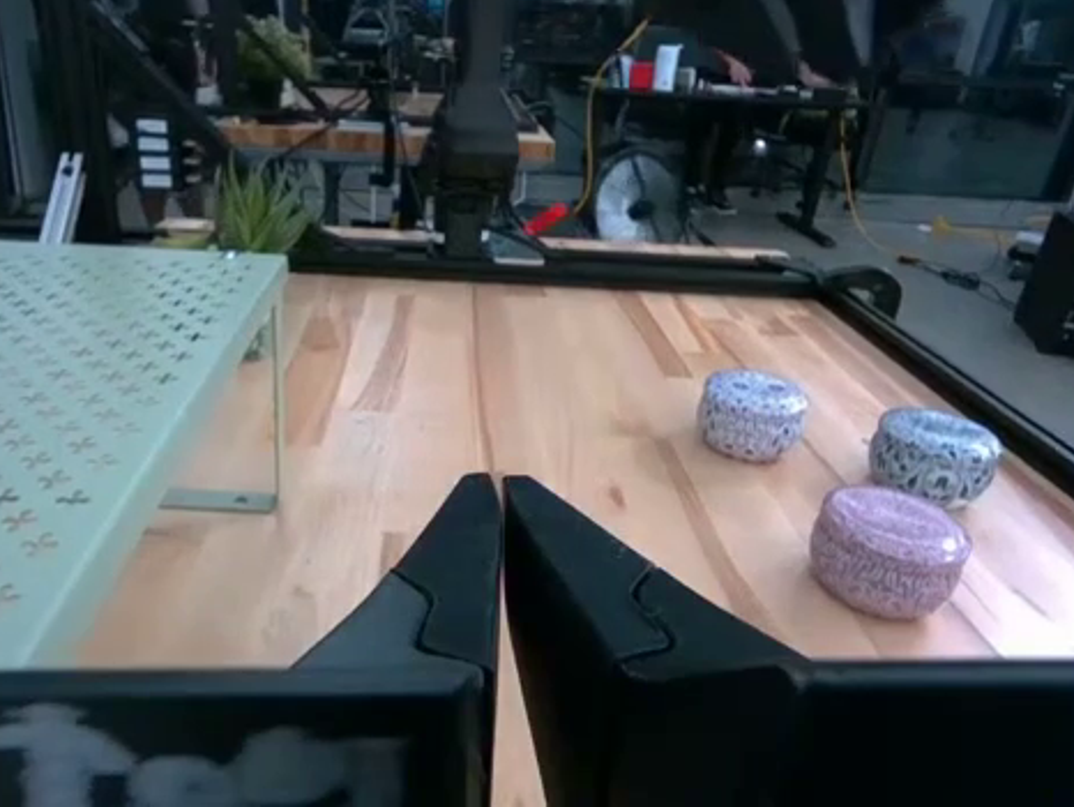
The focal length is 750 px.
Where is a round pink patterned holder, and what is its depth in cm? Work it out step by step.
Position in the image: (888, 545)
Endpoints: (868, 613), (907, 494)
Size in pixels = √((907 − 868)² + (613 − 494)²) = 125 px
Physical size ≈ 6.0 cm
Distance from the camera = focal length × physical size ÷ size in pixels = 750 × 6.0 ÷ 125 = 36.0 cm
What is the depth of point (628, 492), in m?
0.43
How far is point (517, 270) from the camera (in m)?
0.75
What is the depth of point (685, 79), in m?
3.91
